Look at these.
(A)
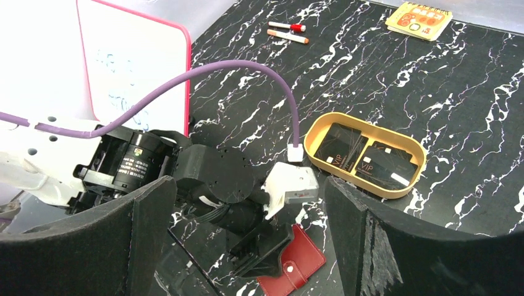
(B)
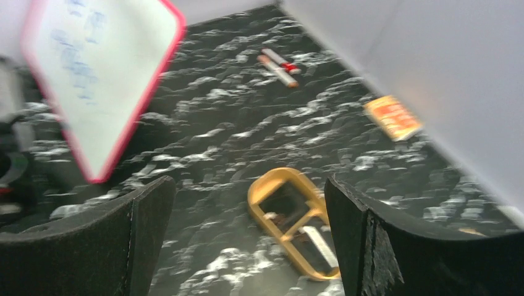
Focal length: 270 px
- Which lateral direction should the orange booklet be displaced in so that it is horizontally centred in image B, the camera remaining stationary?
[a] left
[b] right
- [a] left
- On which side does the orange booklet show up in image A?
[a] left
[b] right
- [b] right
